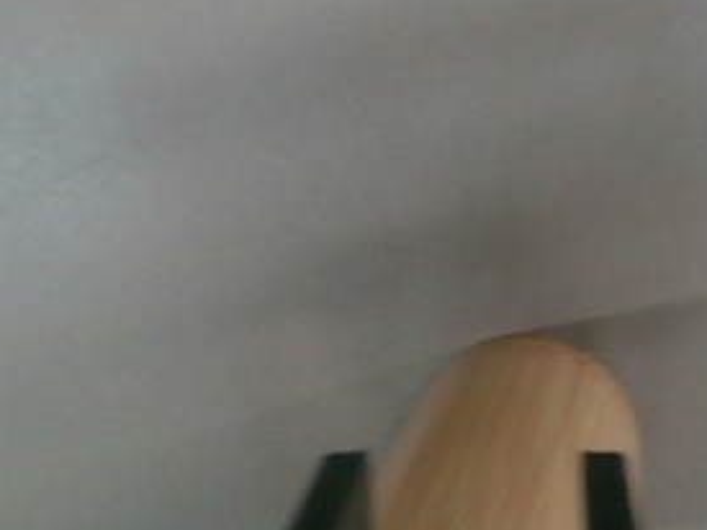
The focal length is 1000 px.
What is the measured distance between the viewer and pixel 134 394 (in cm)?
40.3

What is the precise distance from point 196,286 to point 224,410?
0.159ft

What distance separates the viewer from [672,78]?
0.305m

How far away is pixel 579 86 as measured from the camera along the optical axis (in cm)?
31.6

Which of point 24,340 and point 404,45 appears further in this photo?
point 24,340

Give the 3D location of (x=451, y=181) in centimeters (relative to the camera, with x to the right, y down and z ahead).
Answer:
(3.3, -2.8, 33.9)

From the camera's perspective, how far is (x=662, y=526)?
0.354m

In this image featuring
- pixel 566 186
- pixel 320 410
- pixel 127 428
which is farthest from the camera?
pixel 127 428

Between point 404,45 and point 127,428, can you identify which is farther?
point 127,428

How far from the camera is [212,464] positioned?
1.319 feet

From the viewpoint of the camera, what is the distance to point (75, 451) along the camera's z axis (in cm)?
41.9

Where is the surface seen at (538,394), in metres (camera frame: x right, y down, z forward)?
(0.059, 0.041, 0.318)

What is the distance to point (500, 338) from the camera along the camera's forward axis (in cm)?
35.0

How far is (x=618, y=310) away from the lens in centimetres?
33.5

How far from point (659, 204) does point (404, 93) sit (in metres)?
0.093

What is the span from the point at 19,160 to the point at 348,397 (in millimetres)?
148

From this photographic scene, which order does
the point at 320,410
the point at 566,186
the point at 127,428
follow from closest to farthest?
1. the point at 566,186
2. the point at 320,410
3. the point at 127,428

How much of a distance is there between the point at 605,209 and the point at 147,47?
0.552 feet

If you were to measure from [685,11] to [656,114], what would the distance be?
3.5cm

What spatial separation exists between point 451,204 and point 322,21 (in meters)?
0.076

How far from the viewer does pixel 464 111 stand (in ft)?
1.083

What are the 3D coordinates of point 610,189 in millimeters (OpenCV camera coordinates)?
(85, -25, 323)
